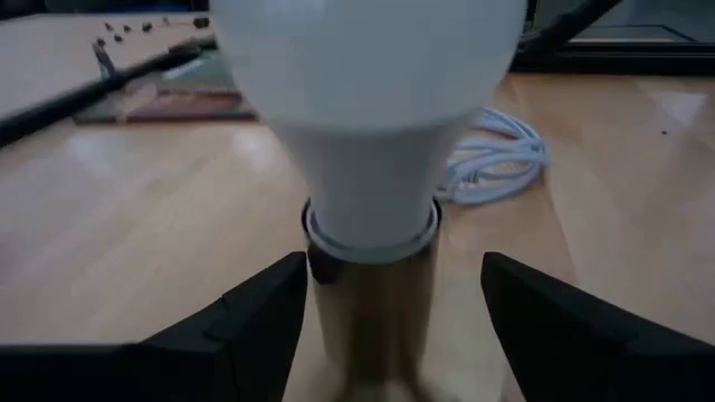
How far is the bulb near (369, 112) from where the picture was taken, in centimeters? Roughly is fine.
approx. 6 centimeters
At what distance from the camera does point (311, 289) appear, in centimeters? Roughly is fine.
approx. 18 centimeters
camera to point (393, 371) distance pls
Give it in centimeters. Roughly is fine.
approx. 14 centimeters
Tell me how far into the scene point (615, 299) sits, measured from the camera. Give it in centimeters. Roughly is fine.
approx. 17 centimeters
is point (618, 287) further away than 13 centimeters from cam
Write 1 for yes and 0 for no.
1
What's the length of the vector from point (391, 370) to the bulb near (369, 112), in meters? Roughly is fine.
approx. 0.11 meters
